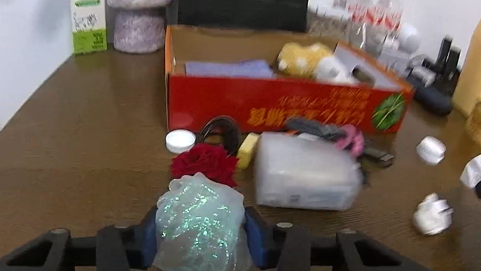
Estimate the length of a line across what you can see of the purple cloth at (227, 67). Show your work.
Physical size ~ 14.3 cm
Edge pixels: (185, 66), (271, 69)
Size in the image = sqrt((271 - 185)**2 + (69 - 66)**2) = 86 px
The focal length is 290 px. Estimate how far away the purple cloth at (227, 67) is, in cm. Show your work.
Depth = focal length * physical size / size in the image = 290 * 14.3 / 86 = 48.2 cm
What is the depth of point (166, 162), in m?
0.28
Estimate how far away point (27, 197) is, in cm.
22.1
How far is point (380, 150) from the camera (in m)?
0.31
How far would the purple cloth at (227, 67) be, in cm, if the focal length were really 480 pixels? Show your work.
Depth = focal length * physical size / size in the image = 480 * 14.3 / 86 = 79.8 cm
